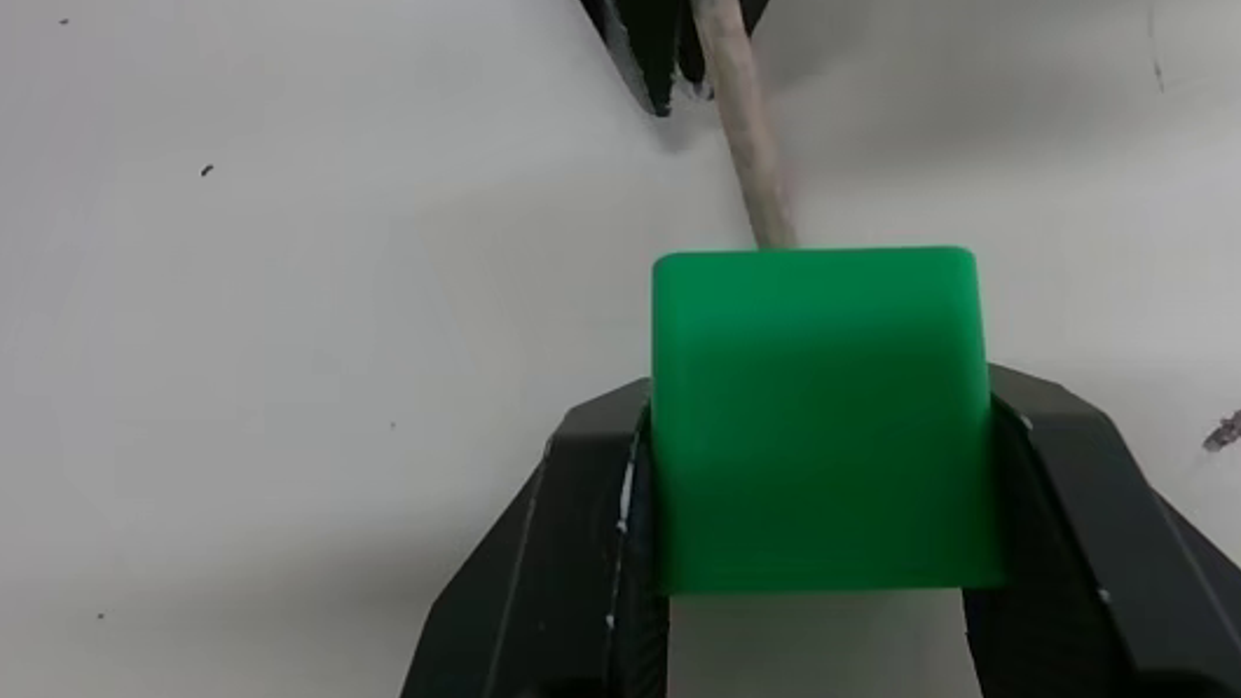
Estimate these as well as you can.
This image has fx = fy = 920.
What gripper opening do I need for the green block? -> 3 centimeters.
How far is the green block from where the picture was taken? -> 8 centimeters.
